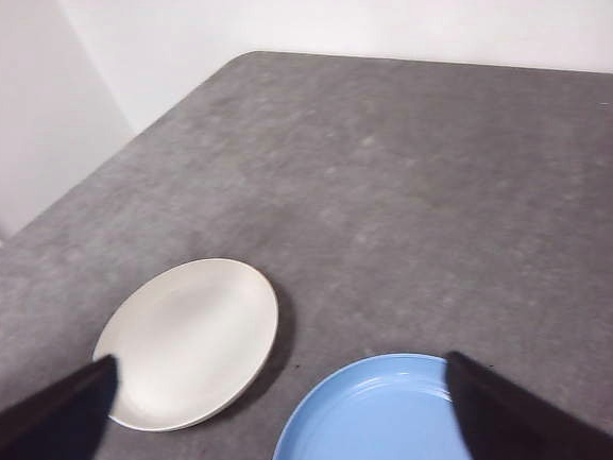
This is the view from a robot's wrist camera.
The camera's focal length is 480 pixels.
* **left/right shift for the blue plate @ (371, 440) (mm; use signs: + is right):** 70
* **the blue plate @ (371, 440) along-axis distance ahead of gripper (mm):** 195
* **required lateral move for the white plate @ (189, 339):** left
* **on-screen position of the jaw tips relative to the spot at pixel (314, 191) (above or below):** below
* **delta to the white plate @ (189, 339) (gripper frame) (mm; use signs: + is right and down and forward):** [-98, 198, 338]
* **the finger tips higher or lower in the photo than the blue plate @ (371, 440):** higher
